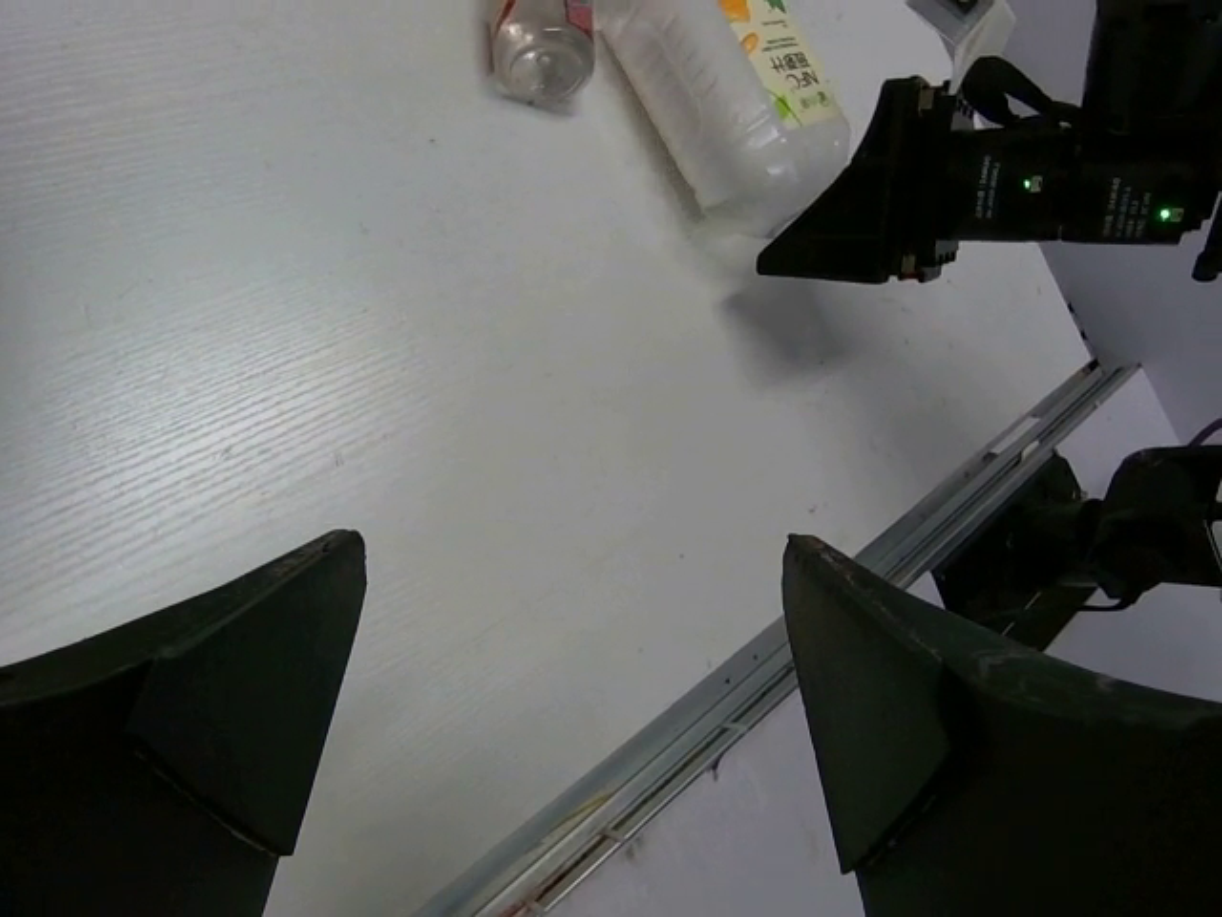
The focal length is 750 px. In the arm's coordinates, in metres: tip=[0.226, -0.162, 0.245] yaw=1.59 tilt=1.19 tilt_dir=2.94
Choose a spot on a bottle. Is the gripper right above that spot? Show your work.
Bottle: at (541, 37)
Spot straight below the gripper: (344, 608)
Gap right in the picture: about 0.067 m
Gap up in the picture: about 0.308 m
Picture right, in the arm's axes = (cos(yaw), sin(yaw)) = (cos(1.59), sin(1.59)) = (-0.019, 1.000)
Picture up, in the arm's axes = (-sin(yaw), cos(yaw)) = (-1.000, -0.019)
Move = gap right * picture right + gap up * picture up = 0.067 * (-0.019, 1.000) + 0.308 * (-1.000, -0.019) = (-0.309, 0.061) m
Goal = tip + move = (0.226, -0.162) + (-0.309, 0.061) = (-0.083, -0.101) m
Length of the move = sqrt((-0.309)^2 + 0.061^2) = 0.315 m
Lined up (within 0.02 m)? 0.315 >= 0.02, so no
